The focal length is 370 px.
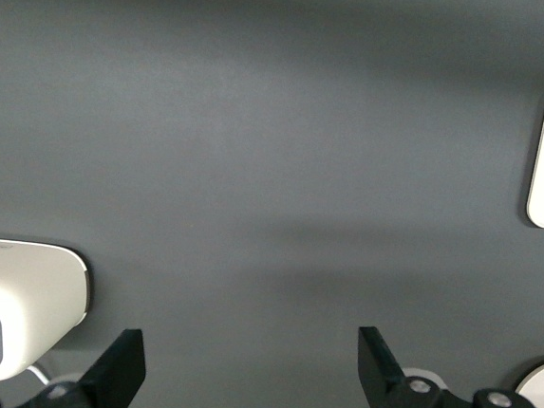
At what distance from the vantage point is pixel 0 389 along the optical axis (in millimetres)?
610

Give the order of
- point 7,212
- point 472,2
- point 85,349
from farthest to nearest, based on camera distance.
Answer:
point 85,349 → point 7,212 → point 472,2

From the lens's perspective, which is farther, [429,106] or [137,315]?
[137,315]

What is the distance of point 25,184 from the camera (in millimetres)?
557

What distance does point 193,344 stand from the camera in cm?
60.0

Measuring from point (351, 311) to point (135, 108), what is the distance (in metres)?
0.458

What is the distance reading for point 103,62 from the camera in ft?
1.739

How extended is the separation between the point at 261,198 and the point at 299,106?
14.7 centimetres

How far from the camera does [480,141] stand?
1.803ft

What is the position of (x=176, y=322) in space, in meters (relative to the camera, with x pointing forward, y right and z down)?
(0.593, -0.156, 0.192)

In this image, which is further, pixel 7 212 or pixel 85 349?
pixel 85 349

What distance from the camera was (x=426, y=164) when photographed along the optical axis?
555 mm

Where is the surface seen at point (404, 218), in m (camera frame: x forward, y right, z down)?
(0.568, 0.206, 0.023)

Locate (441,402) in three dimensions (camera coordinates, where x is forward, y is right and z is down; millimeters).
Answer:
(99, 47, 55)

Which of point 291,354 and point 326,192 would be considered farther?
point 291,354

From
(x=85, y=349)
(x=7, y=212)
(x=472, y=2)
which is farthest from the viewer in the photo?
(x=85, y=349)

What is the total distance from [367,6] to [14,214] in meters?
0.609

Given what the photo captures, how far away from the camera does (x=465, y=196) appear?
0.563m

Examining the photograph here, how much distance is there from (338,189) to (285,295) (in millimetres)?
189

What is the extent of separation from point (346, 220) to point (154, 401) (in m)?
0.445

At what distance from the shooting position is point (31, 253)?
523 millimetres

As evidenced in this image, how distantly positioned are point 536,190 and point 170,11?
0.605m

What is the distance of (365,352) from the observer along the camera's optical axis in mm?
136
